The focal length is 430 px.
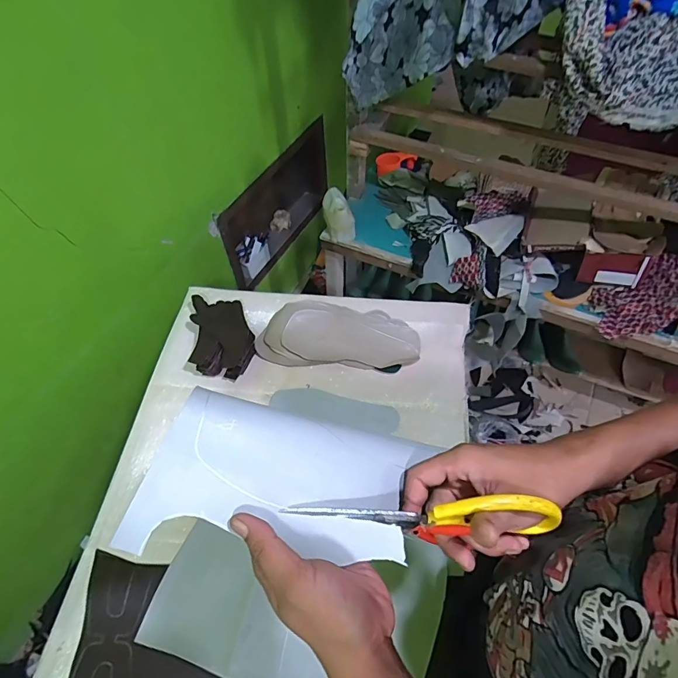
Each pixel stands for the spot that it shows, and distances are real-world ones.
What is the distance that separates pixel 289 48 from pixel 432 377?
1.049 m

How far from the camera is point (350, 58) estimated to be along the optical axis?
913 millimetres

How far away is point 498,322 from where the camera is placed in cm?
116.2

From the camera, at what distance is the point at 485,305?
1141 mm

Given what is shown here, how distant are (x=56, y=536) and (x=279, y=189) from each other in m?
1.371

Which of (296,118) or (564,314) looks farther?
(296,118)

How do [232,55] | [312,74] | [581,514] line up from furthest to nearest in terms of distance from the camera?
[312,74]
[232,55]
[581,514]

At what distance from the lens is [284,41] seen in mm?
1210

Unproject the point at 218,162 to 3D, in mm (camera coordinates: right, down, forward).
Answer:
(-339, -495, 1217)

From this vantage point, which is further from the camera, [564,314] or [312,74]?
[312,74]

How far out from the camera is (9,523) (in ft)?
3.279

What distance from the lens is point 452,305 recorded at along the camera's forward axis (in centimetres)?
89.7

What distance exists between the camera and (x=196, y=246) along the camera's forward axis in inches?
48.05

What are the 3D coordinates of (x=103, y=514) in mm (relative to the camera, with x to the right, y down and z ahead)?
(-387, 287, 710)

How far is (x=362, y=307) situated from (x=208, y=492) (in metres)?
0.626

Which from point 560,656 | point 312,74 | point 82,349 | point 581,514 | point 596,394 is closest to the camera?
point 560,656

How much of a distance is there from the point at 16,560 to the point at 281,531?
1126 millimetres

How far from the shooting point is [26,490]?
1.000 meters

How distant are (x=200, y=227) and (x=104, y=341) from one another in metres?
0.417

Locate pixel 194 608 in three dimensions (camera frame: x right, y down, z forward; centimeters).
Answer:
(-20.2, 37.8, 60.7)

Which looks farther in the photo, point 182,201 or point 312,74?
point 312,74

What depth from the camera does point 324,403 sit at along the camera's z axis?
798mm

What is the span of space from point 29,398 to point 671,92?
4.370ft
